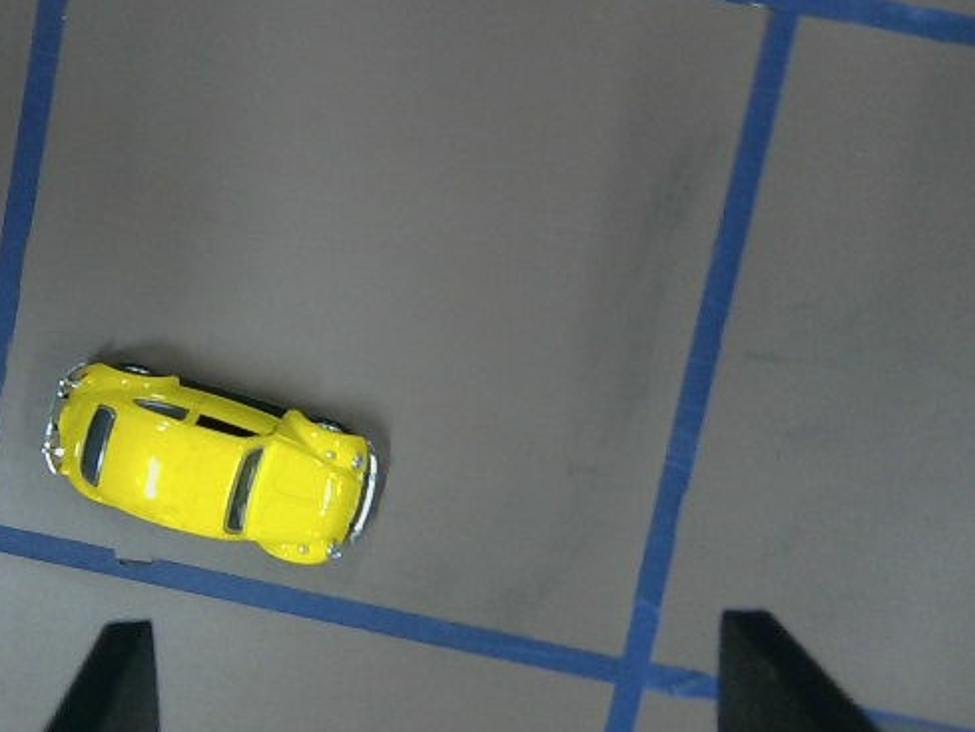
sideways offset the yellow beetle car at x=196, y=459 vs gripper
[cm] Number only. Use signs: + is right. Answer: -6.6
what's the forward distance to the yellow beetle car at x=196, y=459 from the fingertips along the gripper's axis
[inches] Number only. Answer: 5.4
